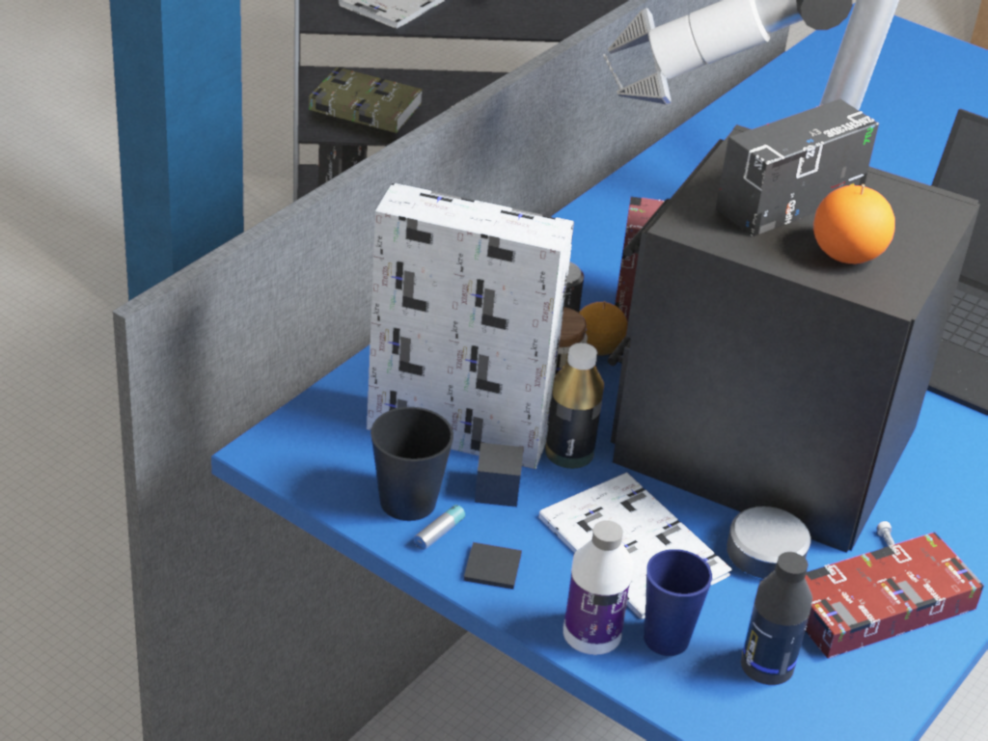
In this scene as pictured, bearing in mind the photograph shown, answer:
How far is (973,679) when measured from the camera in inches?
122.86

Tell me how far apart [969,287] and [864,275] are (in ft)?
1.92

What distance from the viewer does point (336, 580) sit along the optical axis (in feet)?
8.68

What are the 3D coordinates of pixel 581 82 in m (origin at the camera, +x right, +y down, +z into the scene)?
(0.124, -0.410, 2.596)

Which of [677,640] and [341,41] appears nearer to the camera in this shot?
[677,640]

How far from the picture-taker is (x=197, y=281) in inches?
80.92

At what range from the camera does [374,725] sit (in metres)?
2.95

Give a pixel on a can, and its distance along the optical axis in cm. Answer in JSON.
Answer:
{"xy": [764, 539], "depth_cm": 192.9}

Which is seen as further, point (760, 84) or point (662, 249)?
point (760, 84)

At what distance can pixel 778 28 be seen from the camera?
6.983ft

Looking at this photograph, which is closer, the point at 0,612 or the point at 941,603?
the point at 941,603

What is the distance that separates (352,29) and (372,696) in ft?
4.67

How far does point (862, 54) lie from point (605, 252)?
41.5 cm

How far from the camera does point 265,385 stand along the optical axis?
2.27 m

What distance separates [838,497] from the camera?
1.94m

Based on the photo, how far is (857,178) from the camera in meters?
1.93

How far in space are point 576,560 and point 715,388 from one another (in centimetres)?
27.1

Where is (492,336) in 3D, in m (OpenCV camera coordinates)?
(-0.002, -0.037, 1.944)
